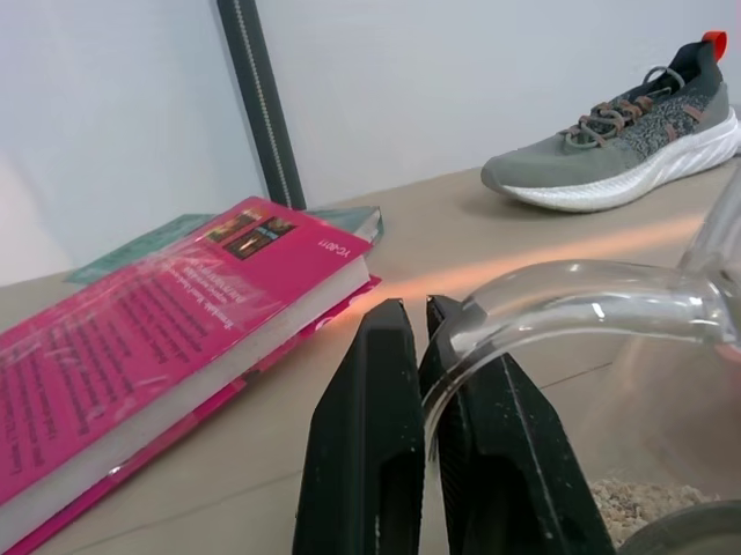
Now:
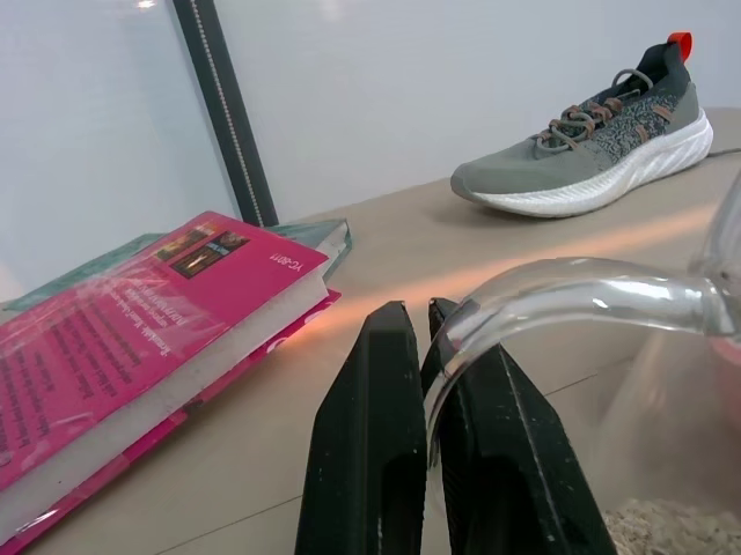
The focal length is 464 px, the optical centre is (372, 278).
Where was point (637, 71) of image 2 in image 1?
[669, 69]
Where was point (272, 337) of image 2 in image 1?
[319, 316]
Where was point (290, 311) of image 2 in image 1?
[336, 293]
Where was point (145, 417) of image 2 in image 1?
[212, 382]
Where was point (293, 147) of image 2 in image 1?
[323, 132]
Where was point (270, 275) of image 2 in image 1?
[319, 260]
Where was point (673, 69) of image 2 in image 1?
[705, 69]
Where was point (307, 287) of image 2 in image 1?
[351, 271]
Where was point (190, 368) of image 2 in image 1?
[251, 340]
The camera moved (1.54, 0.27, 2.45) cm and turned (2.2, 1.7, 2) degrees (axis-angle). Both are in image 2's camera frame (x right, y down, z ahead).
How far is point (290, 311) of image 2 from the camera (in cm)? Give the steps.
Same point in image 1: (336, 293)
Lens distortion: small
With the camera's turn undone = (336, 293) rotated by (-2.2, -1.7, -2) degrees = (323, 312)
Shift in x = 323 − 290 = 33 px
Pixels from centre = 323 − 372 = -49 px
Depth = (focal length × move right − pixels from centre × move ahead) ÷ shift = (464 × 1.54 − (-49) × 2.45) ÷ 33 = (714.56 − (-120.05)) ÷ 33 = 834.61 ÷ 33 = 25.3 cm
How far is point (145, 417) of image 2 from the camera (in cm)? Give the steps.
Same point in image 1: (212, 382)
Lens distortion: small
With the camera's turn undone = (212, 382) rotated by (-2.2, -1.7, -2) degrees = (199, 408)
Shift in x = 199 − 145 = 54 px
Pixels from centre = 199 − 372 = -173 px
Depth = (focal length × move right − pixels from centre × move ahead) ÷ shift = (464 × 1.54 − (-173) × 2.45) ÷ 54 = (714.56 − (-423.85)) ÷ 54 = 1138.41 ÷ 54 = 21.1 cm
